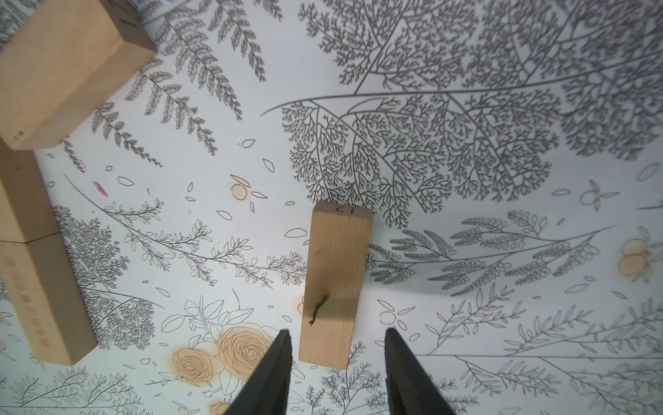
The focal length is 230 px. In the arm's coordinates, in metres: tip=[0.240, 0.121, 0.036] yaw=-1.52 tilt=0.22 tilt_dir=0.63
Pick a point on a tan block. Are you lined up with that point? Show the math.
Tan block: at (81, 48)
Where the gripper would land: (339, 319)
Offset right in the picture ~ -0.096 m
Offset up in the picture ~ 0.104 m
Picture right, in the arm's axes = (cos(yaw), sin(yaw)) = (cos(-1.52), sin(-1.52)) = (0.051, -0.999)
Picture up, in the arm's axes = (-sin(yaw), cos(yaw)) = (0.999, 0.051)
Move = offset right * picture right + offset up * picture up = -0.096 * (0.051, -0.999) + 0.104 * (0.999, 0.051) = (0.099, 0.101) m
Goal = tip + move = (0.240, 0.121) + (0.099, 0.101) = (0.339, 0.222) m
Distance to move = sqrt(0.099**2 + 0.101**2) = 0.141 m
Lined up (within 0.02 m)? 0.141 >= 0.02, so no
